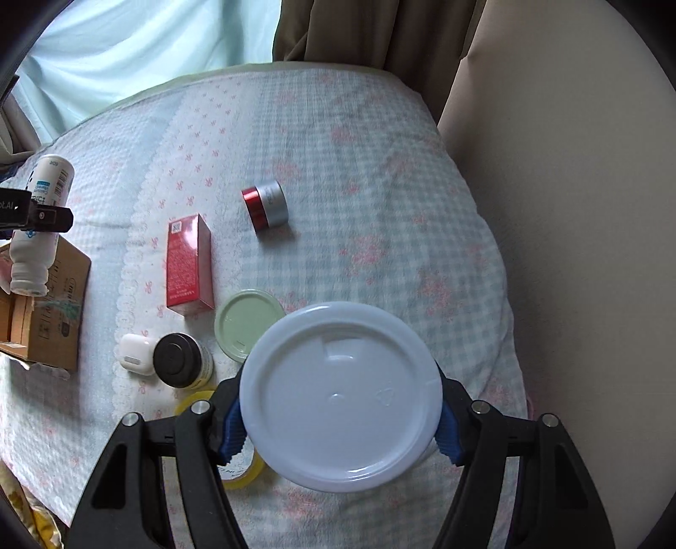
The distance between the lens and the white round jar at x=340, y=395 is 0.08 meters.
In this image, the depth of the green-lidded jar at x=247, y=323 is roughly 0.22 meters.
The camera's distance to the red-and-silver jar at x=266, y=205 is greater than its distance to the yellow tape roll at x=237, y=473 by 0.08 meters.
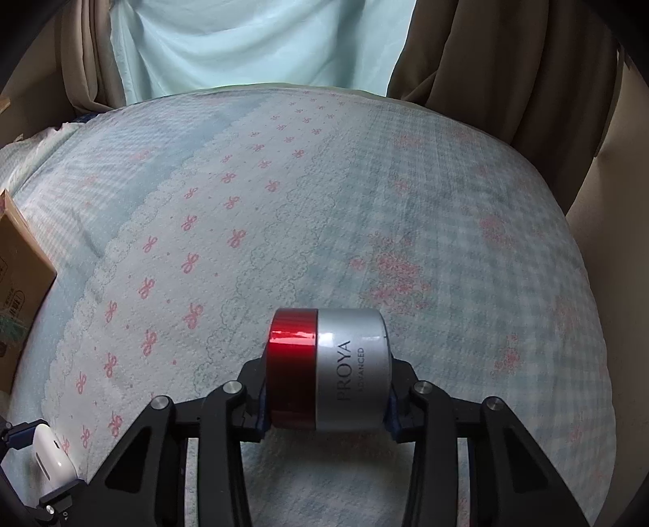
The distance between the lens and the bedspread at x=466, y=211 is 0.19 meters.
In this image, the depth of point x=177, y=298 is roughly 0.14 meters.
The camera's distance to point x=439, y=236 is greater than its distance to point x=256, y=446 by 0.08 meters.
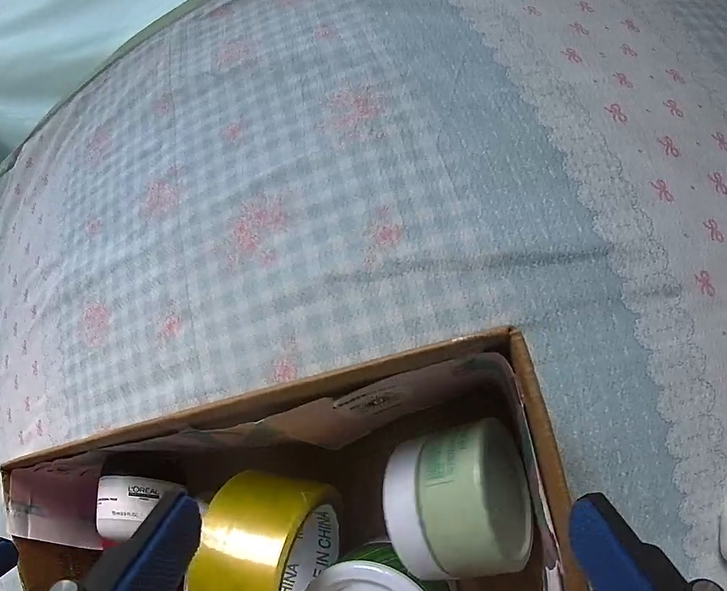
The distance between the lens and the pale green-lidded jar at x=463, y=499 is 0.15 meters.
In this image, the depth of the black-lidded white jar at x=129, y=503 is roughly 0.20 meters.
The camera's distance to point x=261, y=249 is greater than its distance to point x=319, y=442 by 0.07 meters.
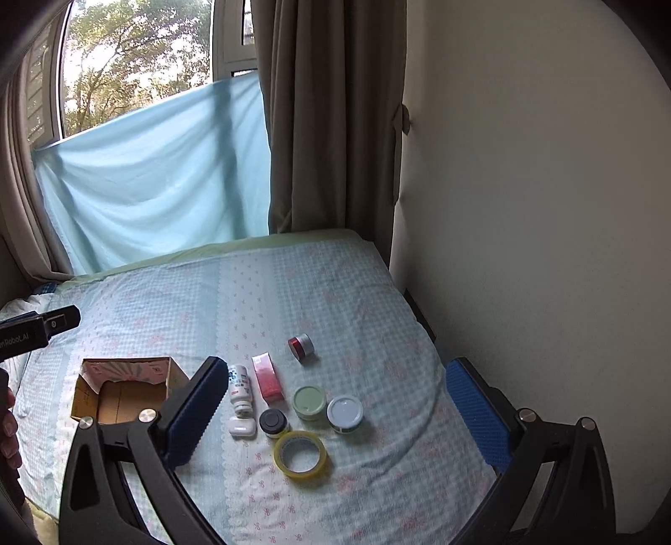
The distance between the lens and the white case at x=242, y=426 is 0.44 meters.
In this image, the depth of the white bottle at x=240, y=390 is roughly 0.47 meters.
